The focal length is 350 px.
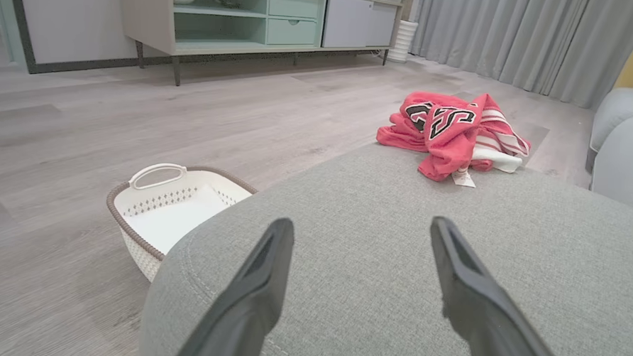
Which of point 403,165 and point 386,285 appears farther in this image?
point 403,165

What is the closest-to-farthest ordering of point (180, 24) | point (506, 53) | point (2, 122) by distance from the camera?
point (2, 122), point (180, 24), point (506, 53)

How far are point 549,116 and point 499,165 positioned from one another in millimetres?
2614

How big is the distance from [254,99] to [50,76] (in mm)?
877

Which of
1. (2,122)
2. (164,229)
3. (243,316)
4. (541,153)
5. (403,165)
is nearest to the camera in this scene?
(243,316)

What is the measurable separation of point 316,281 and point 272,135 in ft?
3.938

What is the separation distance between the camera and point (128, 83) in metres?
1.731

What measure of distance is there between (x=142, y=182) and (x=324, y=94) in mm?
1389

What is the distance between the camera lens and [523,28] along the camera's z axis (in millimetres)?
3269

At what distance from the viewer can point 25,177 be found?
3.222ft

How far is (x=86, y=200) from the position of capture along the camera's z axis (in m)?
0.928

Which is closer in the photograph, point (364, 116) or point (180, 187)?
point (180, 187)

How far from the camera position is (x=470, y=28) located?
3.595 m

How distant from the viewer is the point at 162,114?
4.814 feet

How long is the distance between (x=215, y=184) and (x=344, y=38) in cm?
205.5

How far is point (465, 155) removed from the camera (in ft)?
1.279

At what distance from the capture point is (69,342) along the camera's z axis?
593 millimetres

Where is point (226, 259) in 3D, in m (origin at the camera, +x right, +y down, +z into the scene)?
(-0.073, 0.067, 0.291)

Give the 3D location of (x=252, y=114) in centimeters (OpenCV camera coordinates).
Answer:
(-27.8, -28.2, 161.3)

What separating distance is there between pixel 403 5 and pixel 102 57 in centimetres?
235.8

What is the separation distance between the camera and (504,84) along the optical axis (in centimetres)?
340.9

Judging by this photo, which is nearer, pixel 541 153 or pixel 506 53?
pixel 541 153

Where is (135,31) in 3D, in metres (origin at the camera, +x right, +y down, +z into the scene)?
(-0.857, -0.699, 1.799)
